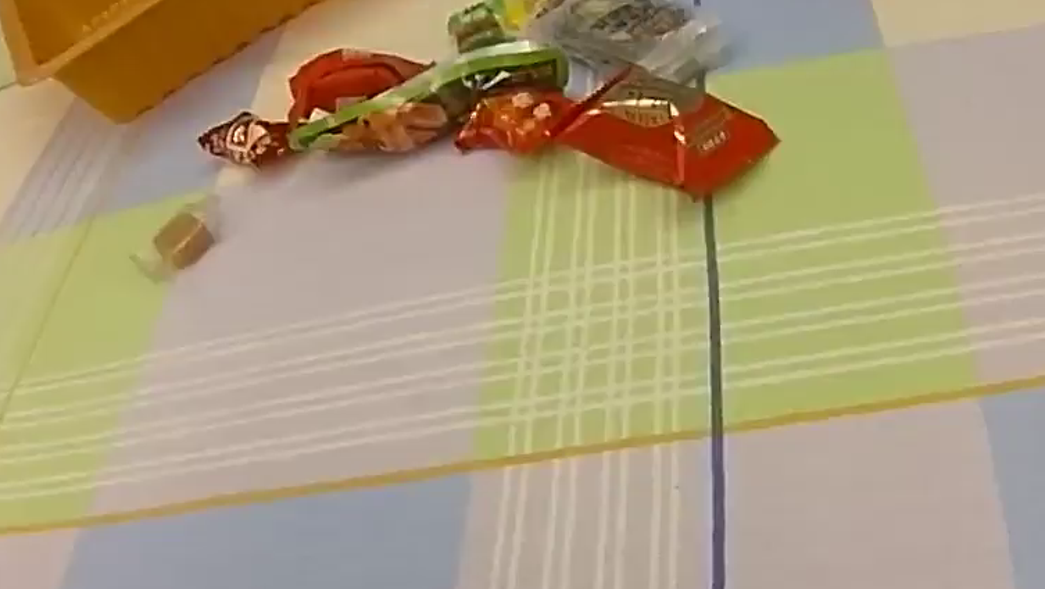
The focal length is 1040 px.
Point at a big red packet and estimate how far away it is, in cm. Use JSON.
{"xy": [676, 138], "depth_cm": 34.3}
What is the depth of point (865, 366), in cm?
29.7
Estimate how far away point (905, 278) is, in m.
0.315
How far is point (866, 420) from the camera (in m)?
0.285
